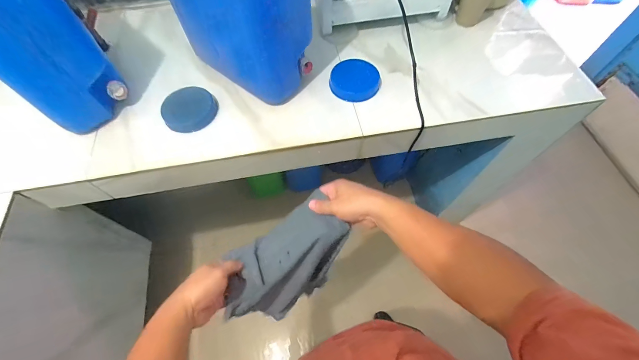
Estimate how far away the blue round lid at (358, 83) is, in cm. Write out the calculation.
Opposite edges: (329, 81), (381, 81)
Physical size ~ 12.7 cm
Size in pixels = 381 - 329 = 52 px
Focal length ~ 290 px
Depth = focal length * physical size / size in pixels = 290 * 12.7 / 52 = 70.8 cm
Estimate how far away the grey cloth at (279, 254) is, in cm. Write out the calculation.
Opposite edges: (224, 316), (350, 224)
Physical size ~ 31.4 cm
Size in pixels = sqrt((350 - 224)**2 + (316 - 224)**2) = 156 px
Depth = focal length * physical size / size in pixels = 290 * 31.4 / 156 = 58.4 cm
